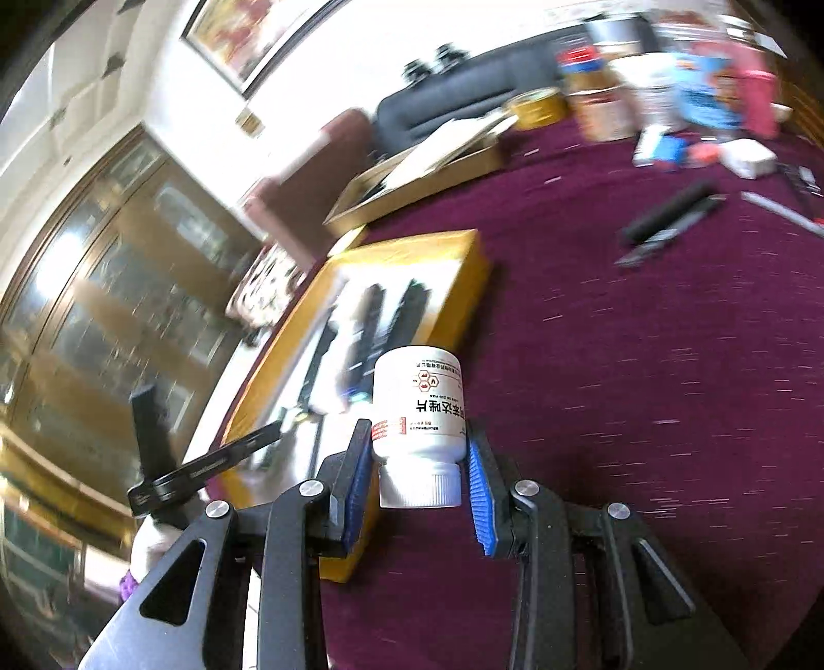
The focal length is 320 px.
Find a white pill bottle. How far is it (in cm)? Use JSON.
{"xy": [419, 412], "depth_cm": 10.1}
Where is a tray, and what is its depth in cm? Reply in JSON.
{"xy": [463, 298], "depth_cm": 25.6}
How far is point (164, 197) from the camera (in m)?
2.027
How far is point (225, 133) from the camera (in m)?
1.843
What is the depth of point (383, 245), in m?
0.342
